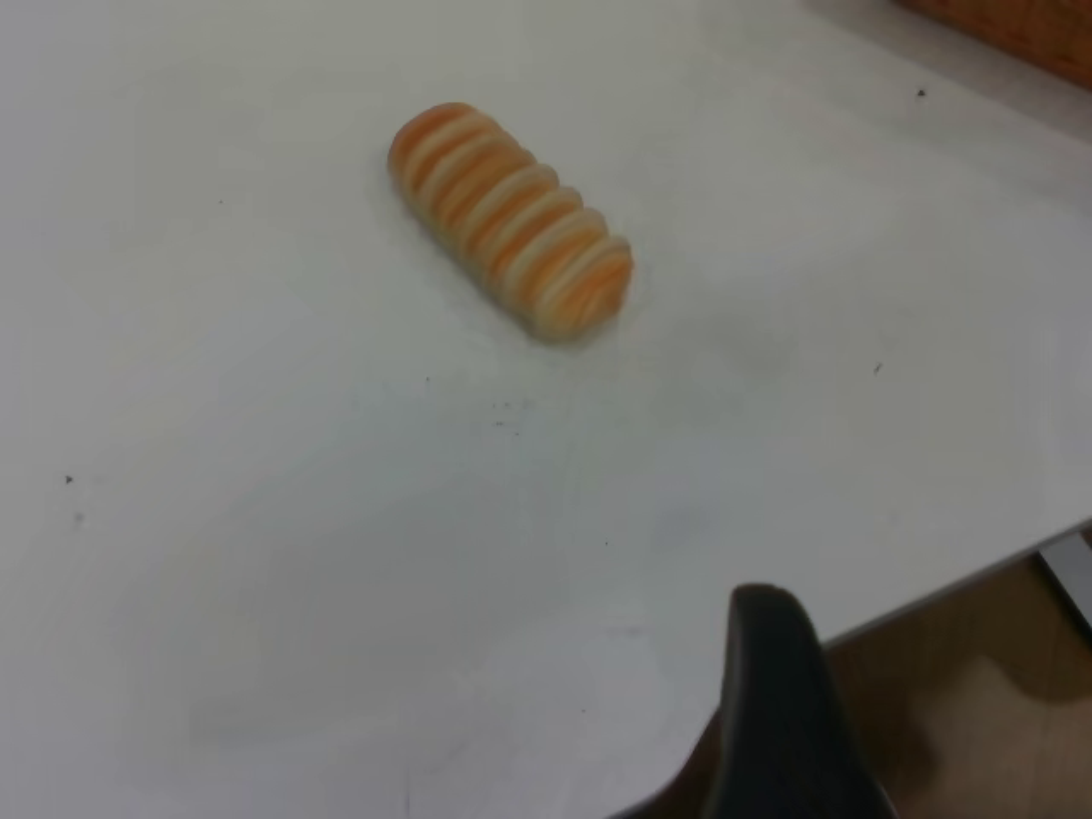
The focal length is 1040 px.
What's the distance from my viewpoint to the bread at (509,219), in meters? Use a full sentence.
The bread at (509,219) is at a depth of 0.459 m.
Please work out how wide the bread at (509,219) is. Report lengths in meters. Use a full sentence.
The true width of the bread at (509,219) is 0.059 m.
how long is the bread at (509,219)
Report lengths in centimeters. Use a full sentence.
From one end to the other, the bread at (509,219) is roughly 13.0 cm.
